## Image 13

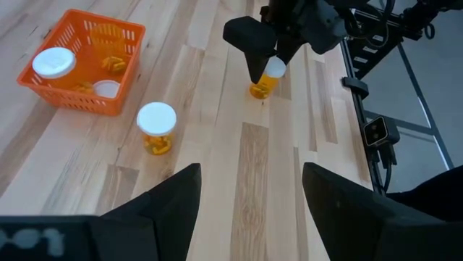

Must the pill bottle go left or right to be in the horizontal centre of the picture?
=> right
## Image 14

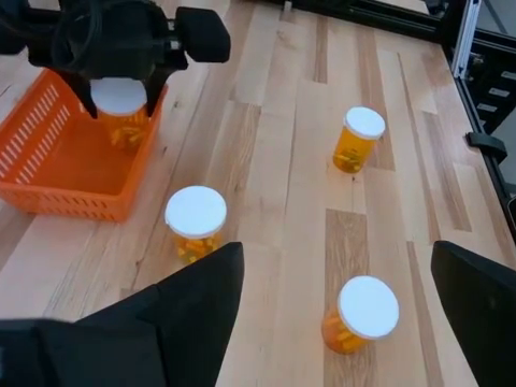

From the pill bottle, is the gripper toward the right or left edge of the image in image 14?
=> left
